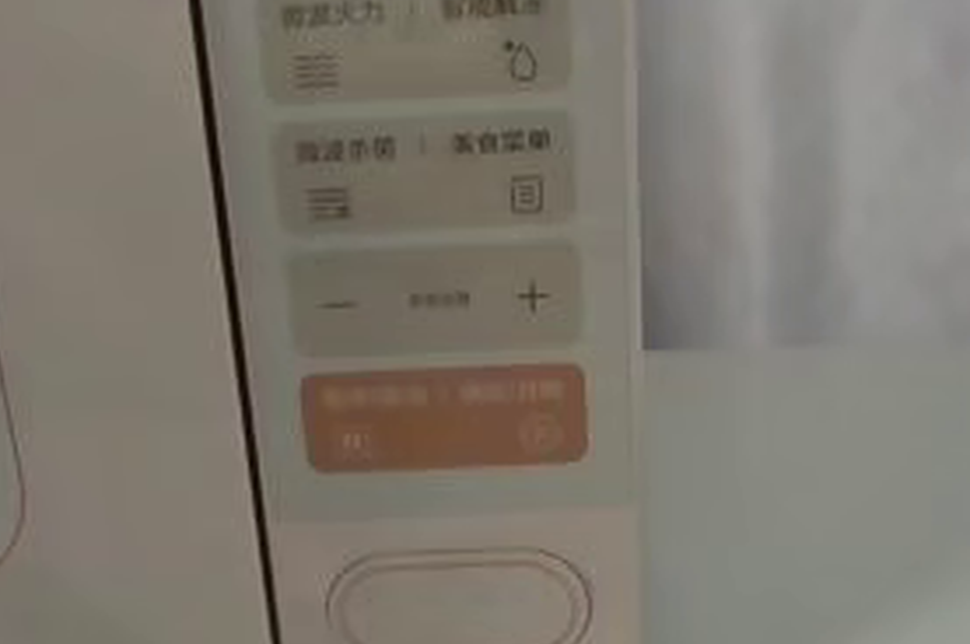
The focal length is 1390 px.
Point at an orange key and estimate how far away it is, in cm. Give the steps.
Location: (442, 421)
Endpoints: (306, 423), (586, 413)
Apparent span = sqrt((586 - 306)**2 + (423 - 413)**2) = 280 px
Physical span ~ 5.8 cm
Depth = focal length * physical span / apparent span = 1390 * 5.8 / 280 = 28.8 cm
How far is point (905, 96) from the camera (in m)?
0.586
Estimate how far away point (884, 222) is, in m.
0.606
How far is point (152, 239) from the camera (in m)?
0.275
